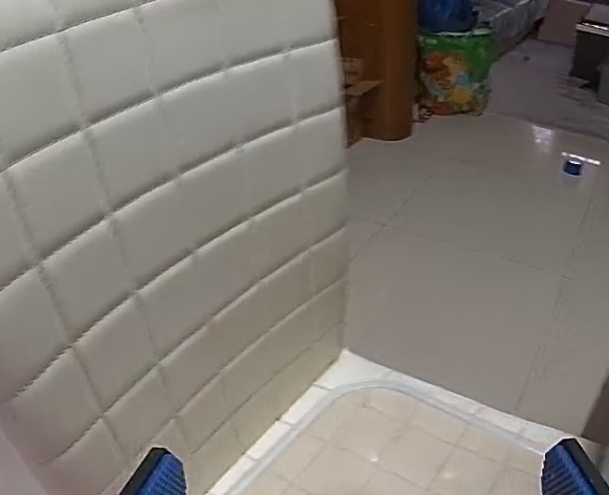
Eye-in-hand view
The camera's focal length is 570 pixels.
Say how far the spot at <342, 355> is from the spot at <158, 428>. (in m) Around 0.30 m
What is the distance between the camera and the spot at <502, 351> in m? Around 1.31 m
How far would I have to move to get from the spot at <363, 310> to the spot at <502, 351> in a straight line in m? Around 0.37 m
